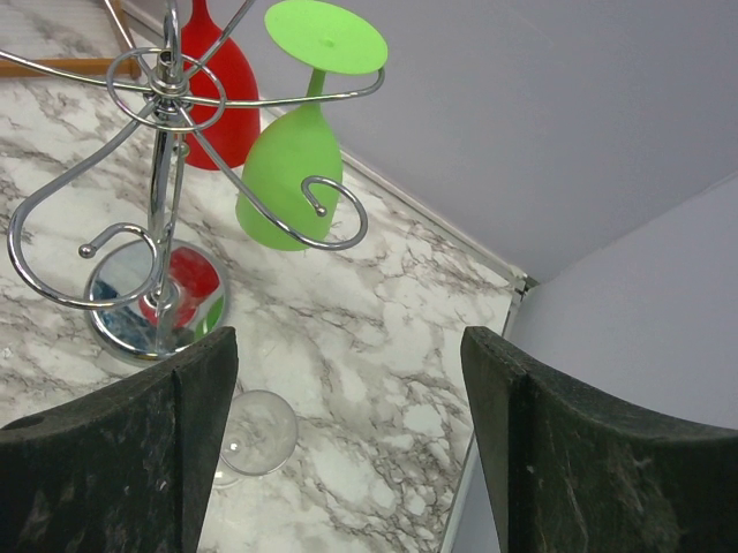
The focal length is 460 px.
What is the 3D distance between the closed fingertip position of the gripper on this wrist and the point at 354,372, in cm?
42.2

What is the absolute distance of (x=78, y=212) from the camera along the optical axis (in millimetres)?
503

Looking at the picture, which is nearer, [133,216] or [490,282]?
[133,216]

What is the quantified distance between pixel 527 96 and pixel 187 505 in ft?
1.798

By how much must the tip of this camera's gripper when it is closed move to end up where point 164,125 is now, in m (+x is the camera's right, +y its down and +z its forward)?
(-0.100, -0.098, 0.084)

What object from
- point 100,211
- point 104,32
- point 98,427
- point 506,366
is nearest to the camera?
point 98,427

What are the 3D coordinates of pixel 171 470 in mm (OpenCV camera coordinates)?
(-43, 41, 96)

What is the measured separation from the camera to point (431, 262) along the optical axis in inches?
26.74

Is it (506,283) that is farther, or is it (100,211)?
(506,283)

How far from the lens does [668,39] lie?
0.430 metres

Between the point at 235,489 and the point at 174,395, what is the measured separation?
1.368ft

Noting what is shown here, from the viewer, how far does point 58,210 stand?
1.625 feet

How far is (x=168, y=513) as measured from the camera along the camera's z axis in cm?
9.5

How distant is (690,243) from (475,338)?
1.641 ft

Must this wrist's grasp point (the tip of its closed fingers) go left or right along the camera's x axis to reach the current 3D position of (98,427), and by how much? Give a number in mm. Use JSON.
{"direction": "left", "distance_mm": 37}

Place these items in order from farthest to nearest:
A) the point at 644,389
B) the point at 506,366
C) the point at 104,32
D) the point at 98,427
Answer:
the point at 104,32 > the point at 644,389 > the point at 506,366 > the point at 98,427

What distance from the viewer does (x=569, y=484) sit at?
0.074 metres

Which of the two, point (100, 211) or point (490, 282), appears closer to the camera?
point (100, 211)

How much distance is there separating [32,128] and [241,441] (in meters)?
0.433

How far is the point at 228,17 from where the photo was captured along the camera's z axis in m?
0.606

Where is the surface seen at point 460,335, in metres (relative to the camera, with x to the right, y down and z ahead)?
(0.127, 0.081, 0.646)

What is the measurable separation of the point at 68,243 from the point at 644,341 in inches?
24.86

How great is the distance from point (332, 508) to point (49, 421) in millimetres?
470

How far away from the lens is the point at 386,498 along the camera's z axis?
0.514m

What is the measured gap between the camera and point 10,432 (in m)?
0.067

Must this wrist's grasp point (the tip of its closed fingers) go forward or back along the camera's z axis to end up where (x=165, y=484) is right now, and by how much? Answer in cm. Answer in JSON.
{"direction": "back", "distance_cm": 5.6}

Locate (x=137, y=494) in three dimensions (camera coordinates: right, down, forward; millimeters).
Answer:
(-43, 40, 82)
